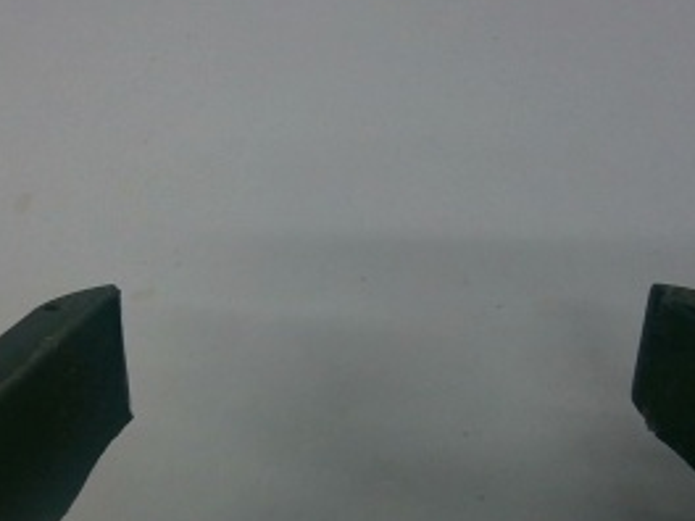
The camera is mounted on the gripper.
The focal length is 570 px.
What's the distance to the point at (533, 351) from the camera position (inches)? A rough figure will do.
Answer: I'd say 5 inches.
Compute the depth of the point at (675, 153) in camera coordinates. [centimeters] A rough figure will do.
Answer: Close to 14 centimeters.
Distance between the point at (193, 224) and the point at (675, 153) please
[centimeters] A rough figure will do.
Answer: Around 13 centimeters.
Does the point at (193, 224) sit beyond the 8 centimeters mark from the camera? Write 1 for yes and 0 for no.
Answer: 1
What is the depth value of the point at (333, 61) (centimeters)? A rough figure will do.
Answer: The depth is 18 centimeters.
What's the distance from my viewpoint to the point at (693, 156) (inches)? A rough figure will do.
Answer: That's 6 inches.
